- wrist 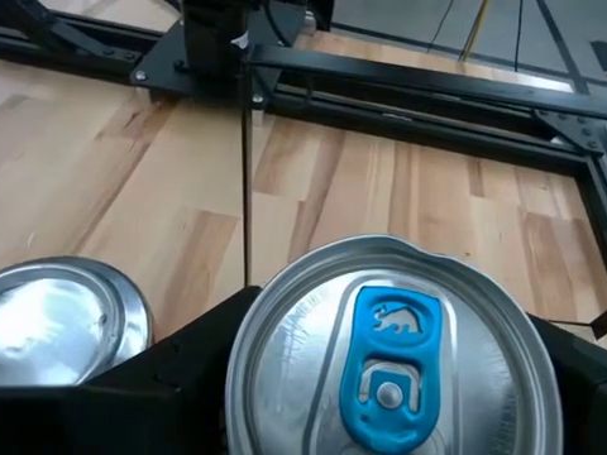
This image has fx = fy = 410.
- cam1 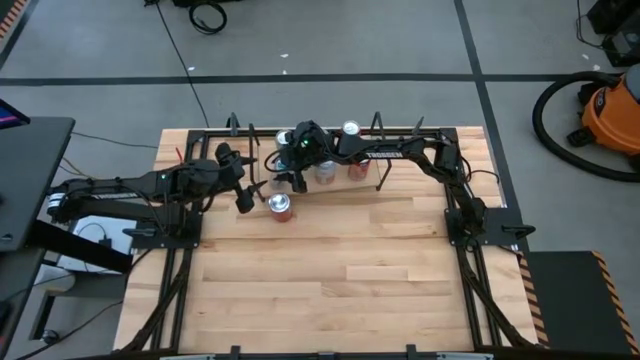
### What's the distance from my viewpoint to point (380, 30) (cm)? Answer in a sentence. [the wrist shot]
It's roughly 235.2 centimeters from the lens.

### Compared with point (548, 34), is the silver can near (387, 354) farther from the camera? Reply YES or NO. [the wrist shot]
NO

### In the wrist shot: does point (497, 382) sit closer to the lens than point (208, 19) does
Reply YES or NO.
YES

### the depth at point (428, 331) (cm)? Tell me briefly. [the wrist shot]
Close to 6.7 centimeters.

